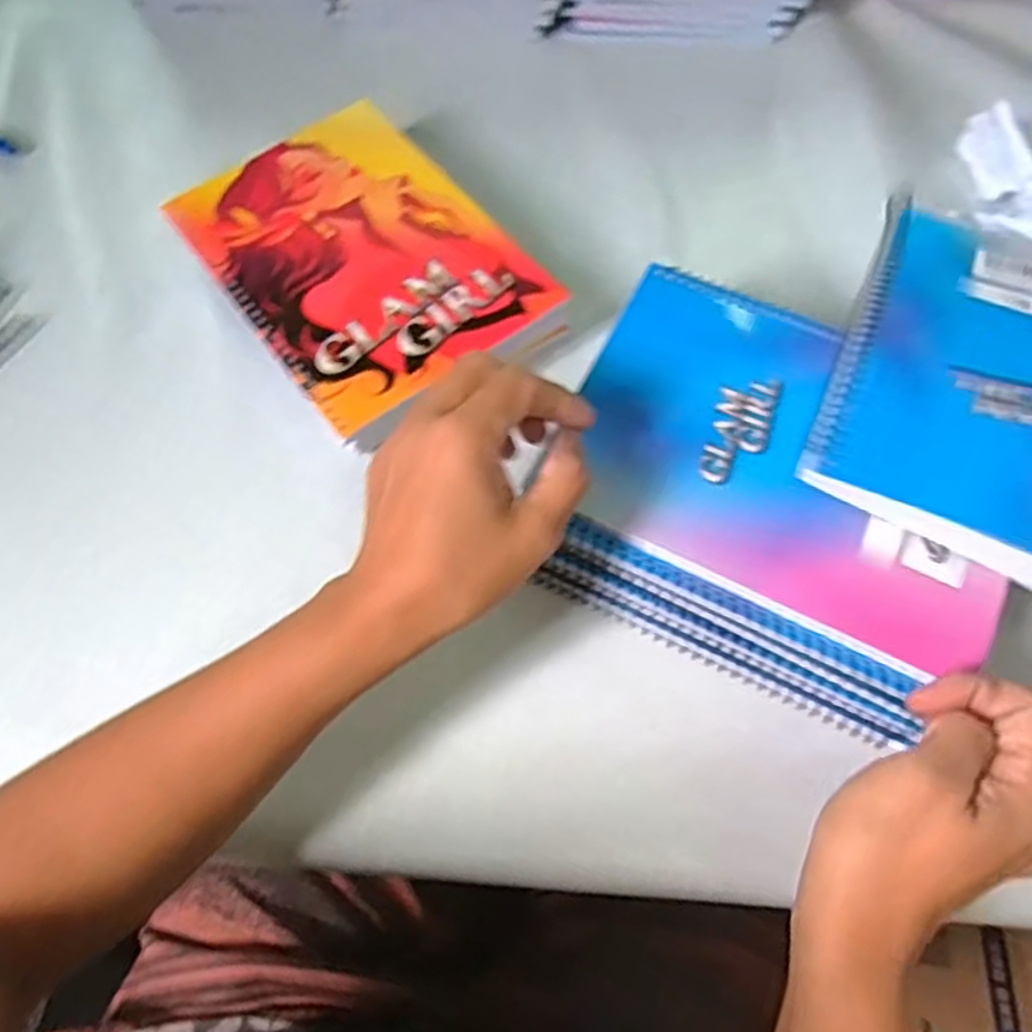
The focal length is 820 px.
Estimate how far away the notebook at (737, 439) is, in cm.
37.1
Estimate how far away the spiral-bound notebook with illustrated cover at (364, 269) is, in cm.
45.8
